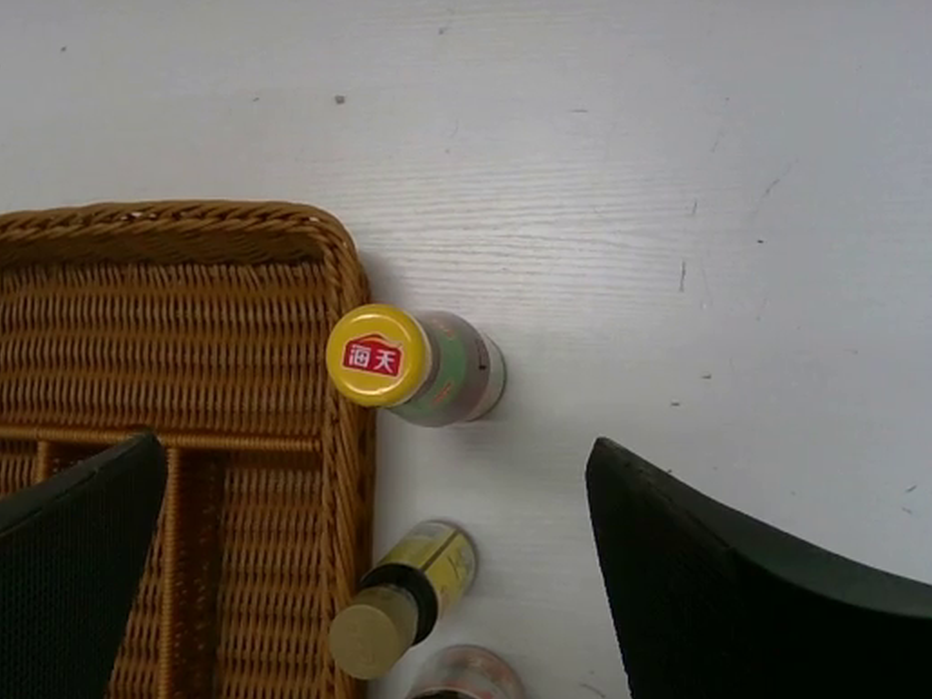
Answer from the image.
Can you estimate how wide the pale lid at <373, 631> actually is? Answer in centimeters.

2.5 centimeters

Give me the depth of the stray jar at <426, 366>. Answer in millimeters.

227 millimeters

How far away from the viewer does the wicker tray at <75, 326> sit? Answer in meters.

0.463 meters

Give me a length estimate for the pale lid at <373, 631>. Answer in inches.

1.5 inches

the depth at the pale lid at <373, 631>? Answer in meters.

0.258 meters

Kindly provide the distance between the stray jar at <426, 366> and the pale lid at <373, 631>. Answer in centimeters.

10.3 centimeters

